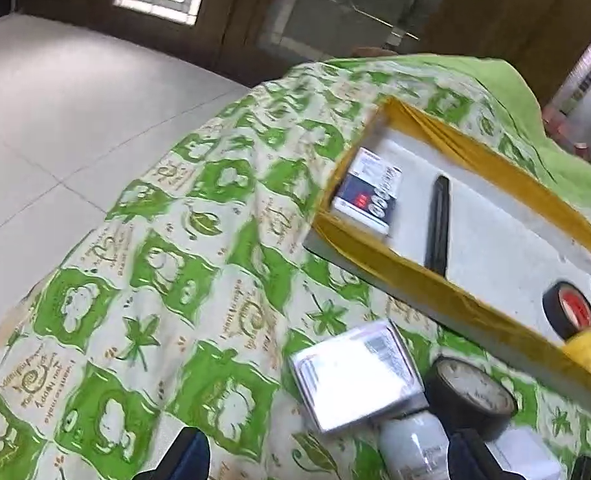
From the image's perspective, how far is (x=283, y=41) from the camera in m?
1.281

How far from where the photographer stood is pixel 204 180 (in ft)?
0.808

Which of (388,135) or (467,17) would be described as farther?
(467,17)

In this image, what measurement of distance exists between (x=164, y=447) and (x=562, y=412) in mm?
264

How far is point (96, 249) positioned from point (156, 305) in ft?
0.197

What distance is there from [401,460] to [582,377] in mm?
159

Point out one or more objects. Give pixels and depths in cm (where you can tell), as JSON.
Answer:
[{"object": "green-patterned cloth", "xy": [129, 372], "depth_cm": 14.9}, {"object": "white bottle", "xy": [415, 464], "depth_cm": 15.2}, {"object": "yellow-rimmed tray", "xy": [491, 306]}, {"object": "black tape roll", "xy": [470, 397], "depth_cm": 18.0}, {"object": "silvery box", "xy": [354, 379], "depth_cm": 14.9}]

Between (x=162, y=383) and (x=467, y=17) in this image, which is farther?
(x=467, y=17)

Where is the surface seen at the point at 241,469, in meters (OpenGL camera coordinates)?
(-0.024, -0.093, -0.143)

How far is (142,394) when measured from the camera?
0.144 m

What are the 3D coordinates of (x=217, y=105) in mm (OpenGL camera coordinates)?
(-265, 461, -1279)

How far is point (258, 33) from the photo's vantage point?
4.245ft

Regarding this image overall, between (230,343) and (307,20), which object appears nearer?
(230,343)

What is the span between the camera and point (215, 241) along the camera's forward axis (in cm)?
21.1

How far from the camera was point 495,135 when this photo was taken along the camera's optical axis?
15.40 inches

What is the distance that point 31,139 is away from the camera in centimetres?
93.2

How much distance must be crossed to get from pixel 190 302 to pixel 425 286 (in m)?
0.133

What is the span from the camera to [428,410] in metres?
0.175
